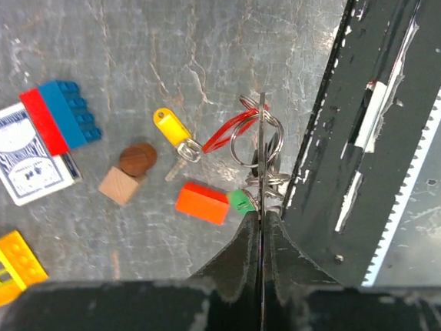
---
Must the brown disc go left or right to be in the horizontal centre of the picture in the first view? Right.
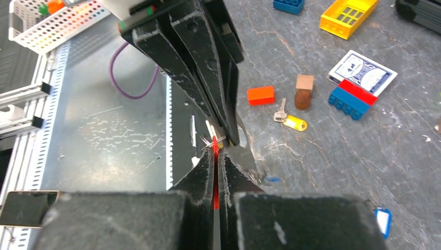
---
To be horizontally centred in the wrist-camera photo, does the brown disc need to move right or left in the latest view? Left.
